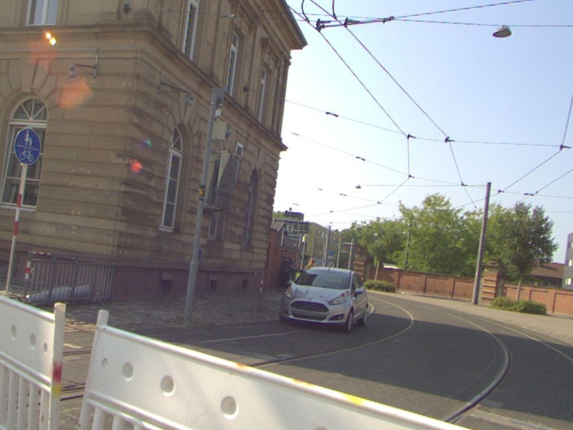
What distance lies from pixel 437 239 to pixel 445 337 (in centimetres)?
4589

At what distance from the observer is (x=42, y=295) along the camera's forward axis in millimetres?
9647

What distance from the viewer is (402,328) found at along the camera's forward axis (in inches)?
646

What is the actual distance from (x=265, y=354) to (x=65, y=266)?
4.35m

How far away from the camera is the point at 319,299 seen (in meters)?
13.1

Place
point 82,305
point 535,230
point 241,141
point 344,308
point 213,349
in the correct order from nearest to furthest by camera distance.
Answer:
point 213,349 < point 82,305 < point 344,308 < point 241,141 < point 535,230

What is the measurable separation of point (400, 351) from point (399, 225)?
42144 millimetres

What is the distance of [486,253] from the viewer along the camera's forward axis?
5722 cm

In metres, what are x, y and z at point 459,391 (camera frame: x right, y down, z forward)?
(2.35, 2.35, 8.15)

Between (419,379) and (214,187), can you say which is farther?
(214,187)

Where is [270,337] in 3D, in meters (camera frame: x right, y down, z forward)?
(-0.32, 2.20, 10.56)

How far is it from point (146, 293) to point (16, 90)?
581 cm

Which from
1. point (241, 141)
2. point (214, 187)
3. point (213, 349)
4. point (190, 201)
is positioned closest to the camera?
point (213, 349)

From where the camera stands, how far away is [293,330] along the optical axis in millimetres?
12341

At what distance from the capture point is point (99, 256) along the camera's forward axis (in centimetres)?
1124

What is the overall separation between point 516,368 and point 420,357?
190 cm

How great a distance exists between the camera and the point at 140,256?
13225mm

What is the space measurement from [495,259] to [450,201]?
1393 centimetres

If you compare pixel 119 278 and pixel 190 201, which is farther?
pixel 190 201

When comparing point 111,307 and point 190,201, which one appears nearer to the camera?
point 111,307

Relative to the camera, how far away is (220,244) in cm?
1843

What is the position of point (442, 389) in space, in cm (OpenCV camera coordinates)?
(209, 229, 801)

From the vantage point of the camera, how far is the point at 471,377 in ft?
31.0
